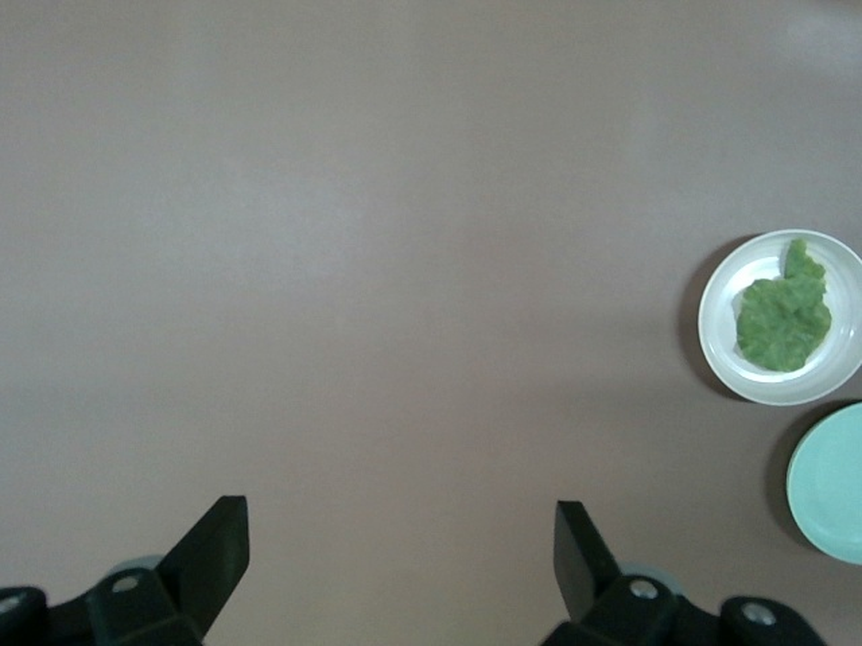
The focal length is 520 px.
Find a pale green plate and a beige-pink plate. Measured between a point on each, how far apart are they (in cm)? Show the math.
Pale green plate: at (829, 485), depth: about 61.5 cm
Beige-pink plate: at (719, 354), depth: about 59.9 cm
Offset in the image plane: about 21.0 cm
Depth offset = 61.5 - 59.9 = 1.6 cm
Straight-line distance = sqrt(offset in the image plane^2 + depth offset^2) = sqrt(21.0^2 + 1.6^2) = 21.1 cm
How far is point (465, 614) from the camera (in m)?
0.663
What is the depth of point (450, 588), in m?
0.660
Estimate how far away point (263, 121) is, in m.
0.602
